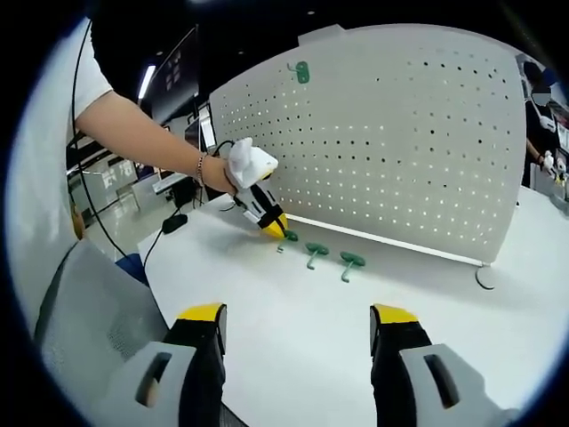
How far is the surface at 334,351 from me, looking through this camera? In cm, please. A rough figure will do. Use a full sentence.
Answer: From the lens, the surface at 334,351 is about 17 centimeters away.
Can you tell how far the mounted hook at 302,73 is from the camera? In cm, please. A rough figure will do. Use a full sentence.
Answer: From where the picture was taken, the mounted hook at 302,73 is about 26 centimeters away.
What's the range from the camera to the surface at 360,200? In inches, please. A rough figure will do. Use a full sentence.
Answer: Measured from the camera, the surface at 360,200 is 13 inches away.
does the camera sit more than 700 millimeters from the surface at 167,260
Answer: No
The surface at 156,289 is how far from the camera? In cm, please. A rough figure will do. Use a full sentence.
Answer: The surface at 156,289 sits 28 centimeters from the camera.
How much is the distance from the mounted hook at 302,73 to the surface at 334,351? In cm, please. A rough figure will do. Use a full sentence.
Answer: The vector from the mounted hook at 302,73 to the surface at 334,351 has a length of 42 centimeters.
